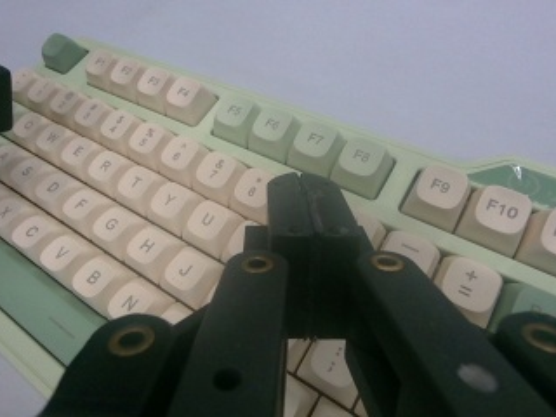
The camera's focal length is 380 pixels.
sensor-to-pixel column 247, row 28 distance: 0.256 m
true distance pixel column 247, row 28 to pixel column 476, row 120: 0.159 m
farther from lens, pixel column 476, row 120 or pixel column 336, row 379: Pixel column 476, row 120
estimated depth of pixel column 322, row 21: 0.249 m
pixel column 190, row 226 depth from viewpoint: 0.137 m
